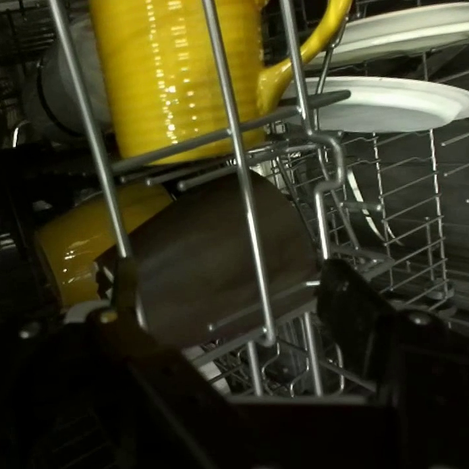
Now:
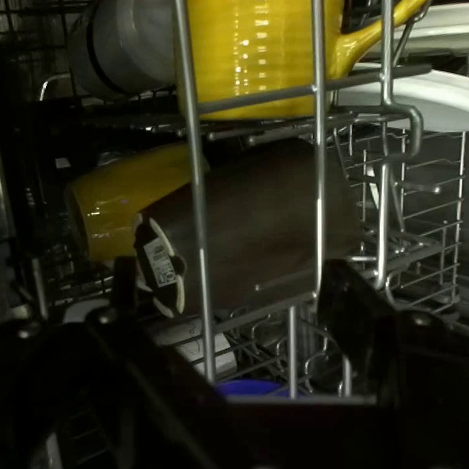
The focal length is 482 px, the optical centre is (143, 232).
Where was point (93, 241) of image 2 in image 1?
[66, 286]
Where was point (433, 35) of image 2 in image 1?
[378, 44]
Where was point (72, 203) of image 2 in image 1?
[40, 251]
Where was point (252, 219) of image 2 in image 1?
[203, 257]
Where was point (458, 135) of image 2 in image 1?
[425, 132]
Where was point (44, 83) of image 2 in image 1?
[15, 130]
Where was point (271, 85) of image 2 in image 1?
[201, 127]
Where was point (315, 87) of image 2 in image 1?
[231, 131]
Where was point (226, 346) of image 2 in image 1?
[217, 373]
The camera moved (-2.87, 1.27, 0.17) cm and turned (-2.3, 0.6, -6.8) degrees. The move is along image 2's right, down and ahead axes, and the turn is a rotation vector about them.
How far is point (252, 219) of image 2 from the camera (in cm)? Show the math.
In image 1: (203, 257)
Lens distortion: small
Corrected for the turn = (203, 257) rotated by (2.3, -0.6, 6.8) degrees = (196, 244)
Disparity in x = 196 - 252 = -56 px
Pixels from centre = 196 - 143 = 53 px
Depth = (focal length · move right - pixels from centre · move ahead) / disparity = (482 · (-2.87) - 53 · 0.17) / (-56) = (-1383.34 - 9.01) / (-56) = -1392.35 / (-56) = 24.9 cm
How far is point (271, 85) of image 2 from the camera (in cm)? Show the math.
In image 1: (201, 127)
Lens distortion: small
Corrected for the turn = (201, 127) rotated by (2.3, -0.6, 6.8) degrees = (210, 114)
Disparity in x = 210 - 271 = -61 px
Pixels from centre = 210 - 143 = 67 px
Depth = (focal length · move right - pixels from centre · move ahead) / disparity = (482 · (-2.87) - 67 · 0.17) / (-61) = (-1383.34 - 11.39) / (-61) = -1394.73 / (-61) = 22.9 cm
